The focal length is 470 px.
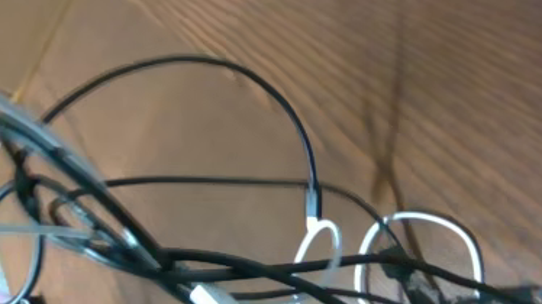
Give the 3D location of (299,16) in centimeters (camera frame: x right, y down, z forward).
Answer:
(2.4, -12.4, 44.7)

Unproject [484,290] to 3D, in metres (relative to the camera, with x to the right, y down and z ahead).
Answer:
(0.124, 0.081, 0.283)

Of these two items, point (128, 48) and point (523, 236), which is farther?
point (128, 48)

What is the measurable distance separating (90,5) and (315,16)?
443 millimetres

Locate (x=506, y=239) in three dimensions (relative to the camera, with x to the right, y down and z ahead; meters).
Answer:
(0.141, 0.053, 0.295)

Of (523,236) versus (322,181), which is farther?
(322,181)

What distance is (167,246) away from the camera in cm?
47.1

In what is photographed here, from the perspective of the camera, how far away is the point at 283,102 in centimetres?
42.9

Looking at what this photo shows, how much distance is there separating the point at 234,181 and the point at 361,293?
6.31 inches

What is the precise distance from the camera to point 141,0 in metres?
0.628

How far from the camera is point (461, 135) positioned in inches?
12.95

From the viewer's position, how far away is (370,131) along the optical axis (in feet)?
1.216

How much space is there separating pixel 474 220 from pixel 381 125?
97 millimetres

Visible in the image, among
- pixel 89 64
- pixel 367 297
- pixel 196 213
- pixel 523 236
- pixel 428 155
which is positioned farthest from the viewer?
pixel 89 64

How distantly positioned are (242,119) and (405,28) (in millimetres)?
163

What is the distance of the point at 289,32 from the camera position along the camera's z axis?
1.472 feet

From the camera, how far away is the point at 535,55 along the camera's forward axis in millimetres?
316

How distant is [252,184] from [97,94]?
1.066 ft

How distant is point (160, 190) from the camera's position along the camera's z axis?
502 mm

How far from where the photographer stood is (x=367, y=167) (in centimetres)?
36.3

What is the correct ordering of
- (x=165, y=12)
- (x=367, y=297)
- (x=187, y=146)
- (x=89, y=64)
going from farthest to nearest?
(x=89, y=64) > (x=165, y=12) > (x=187, y=146) > (x=367, y=297)

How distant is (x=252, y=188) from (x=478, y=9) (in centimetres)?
22.1

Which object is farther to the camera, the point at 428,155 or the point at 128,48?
the point at 128,48
